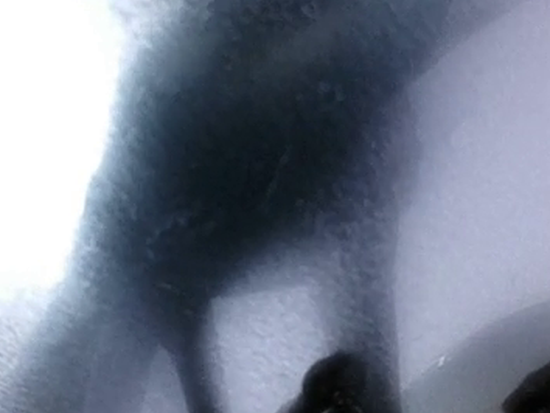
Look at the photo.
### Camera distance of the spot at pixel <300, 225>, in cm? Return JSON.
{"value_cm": 6.4}

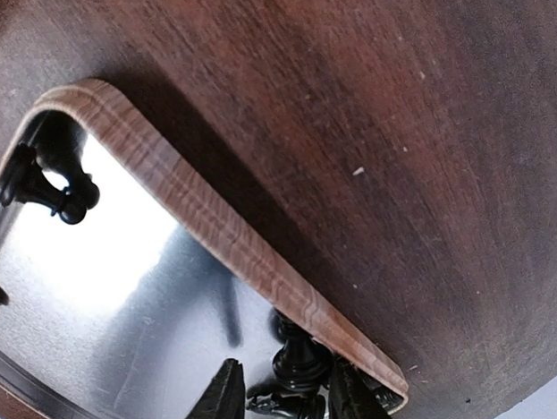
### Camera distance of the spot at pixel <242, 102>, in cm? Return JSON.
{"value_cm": 6.2}

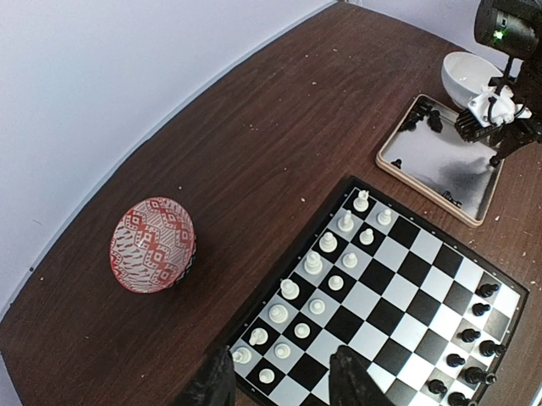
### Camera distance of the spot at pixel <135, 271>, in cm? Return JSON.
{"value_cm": 32.5}

